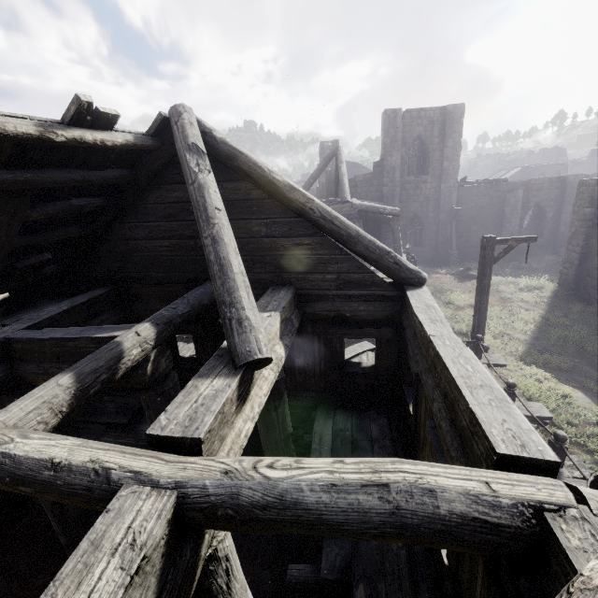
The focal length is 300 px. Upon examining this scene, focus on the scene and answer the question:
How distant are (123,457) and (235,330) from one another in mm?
1484

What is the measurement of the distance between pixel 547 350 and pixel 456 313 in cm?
430

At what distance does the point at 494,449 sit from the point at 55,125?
5524mm

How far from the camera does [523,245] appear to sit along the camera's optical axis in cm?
2609

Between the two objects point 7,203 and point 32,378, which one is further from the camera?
point 32,378

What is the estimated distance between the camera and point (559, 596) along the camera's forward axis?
1.07 meters

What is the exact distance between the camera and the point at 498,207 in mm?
25125

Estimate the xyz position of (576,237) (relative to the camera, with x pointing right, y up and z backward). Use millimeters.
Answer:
(14701, 3237, -15812)

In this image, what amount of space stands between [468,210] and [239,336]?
91.3 feet

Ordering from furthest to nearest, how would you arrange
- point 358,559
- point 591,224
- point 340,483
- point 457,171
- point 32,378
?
point 457,171 → point 591,224 → point 32,378 → point 358,559 → point 340,483

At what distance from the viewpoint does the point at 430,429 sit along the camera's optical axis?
372cm

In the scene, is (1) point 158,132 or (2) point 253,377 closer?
(2) point 253,377

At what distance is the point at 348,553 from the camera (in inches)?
165

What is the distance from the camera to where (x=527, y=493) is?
65.4 inches

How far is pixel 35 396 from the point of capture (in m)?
2.79

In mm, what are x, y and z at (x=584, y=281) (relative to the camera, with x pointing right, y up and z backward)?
(14999, 908, -15711)

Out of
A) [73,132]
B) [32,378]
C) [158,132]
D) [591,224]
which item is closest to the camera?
[73,132]

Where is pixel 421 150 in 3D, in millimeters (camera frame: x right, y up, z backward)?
(11718, 14124, -28516)

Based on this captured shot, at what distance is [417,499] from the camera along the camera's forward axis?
66.6 inches

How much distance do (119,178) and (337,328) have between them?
497 centimetres

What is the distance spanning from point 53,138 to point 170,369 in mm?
3308

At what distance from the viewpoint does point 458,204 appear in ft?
82.7

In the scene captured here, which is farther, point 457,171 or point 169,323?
point 457,171
